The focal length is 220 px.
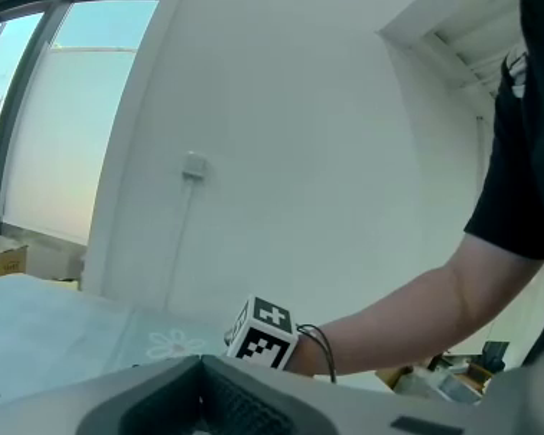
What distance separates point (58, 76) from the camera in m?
0.872

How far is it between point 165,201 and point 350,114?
95.6cm

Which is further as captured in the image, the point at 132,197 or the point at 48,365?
the point at 132,197

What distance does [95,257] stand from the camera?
68.3 cm

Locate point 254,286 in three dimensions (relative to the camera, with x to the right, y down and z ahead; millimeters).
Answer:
(-66, 296, 912)

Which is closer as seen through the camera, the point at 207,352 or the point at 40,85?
the point at 207,352

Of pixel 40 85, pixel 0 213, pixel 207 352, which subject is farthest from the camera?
pixel 40 85

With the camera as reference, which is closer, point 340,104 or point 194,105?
point 194,105

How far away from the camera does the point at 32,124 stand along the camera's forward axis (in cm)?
82.1

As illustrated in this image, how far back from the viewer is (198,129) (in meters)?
0.843

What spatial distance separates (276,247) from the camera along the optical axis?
94.0 cm

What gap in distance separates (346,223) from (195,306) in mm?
781

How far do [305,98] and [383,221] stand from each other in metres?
0.693

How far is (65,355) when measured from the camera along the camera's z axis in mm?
222

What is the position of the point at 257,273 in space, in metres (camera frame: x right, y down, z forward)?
(-0.055, 0.238, 0.916)

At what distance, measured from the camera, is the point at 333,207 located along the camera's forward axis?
1024 millimetres

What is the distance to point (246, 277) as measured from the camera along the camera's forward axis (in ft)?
2.954

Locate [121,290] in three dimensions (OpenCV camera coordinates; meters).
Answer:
(-0.627, 0.306, 0.729)

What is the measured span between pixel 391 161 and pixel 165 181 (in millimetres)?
1099

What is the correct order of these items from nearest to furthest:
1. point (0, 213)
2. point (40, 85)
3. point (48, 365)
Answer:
point (48, 365), point (0, 213), point (40, 85)

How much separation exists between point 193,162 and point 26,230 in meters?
1.371

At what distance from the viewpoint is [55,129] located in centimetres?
88.7

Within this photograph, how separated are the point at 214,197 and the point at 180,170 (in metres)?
0.180
